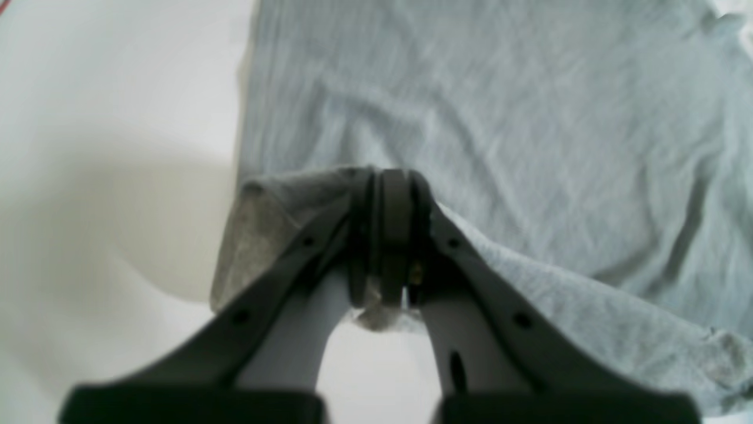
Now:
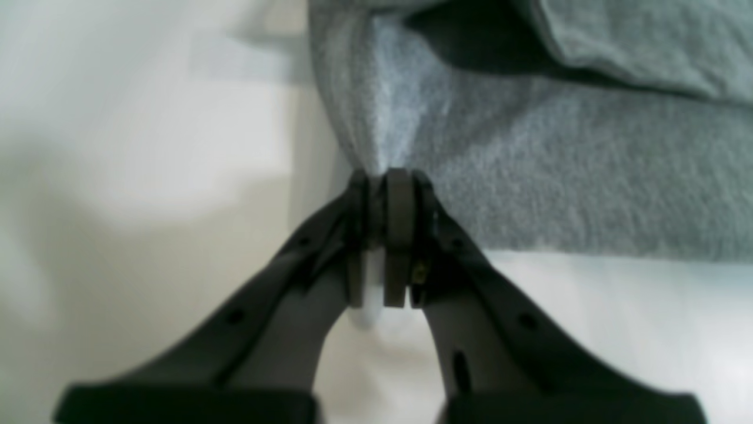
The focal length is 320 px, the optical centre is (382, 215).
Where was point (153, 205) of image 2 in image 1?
[22, 347]
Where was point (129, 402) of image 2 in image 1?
on the gripper
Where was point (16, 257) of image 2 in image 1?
out of view
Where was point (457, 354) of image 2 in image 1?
on the gripper
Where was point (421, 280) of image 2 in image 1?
on the gripper
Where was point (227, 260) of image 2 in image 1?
hidden
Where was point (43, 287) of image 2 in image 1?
out of view
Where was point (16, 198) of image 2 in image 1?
out of view
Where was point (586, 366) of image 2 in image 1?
on the gripper
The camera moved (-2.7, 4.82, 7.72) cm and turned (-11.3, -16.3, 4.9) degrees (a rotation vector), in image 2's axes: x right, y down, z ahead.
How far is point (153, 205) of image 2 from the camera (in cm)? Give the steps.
Match in image 1: (22, 347)
Lens distortion: too large to triangulate
Depth by eye ≈ 13.8 cm
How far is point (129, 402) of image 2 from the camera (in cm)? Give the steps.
Match in image 1: it moves with the camera, so can't triangulate
Depth by eye ≈ 4.0 cm
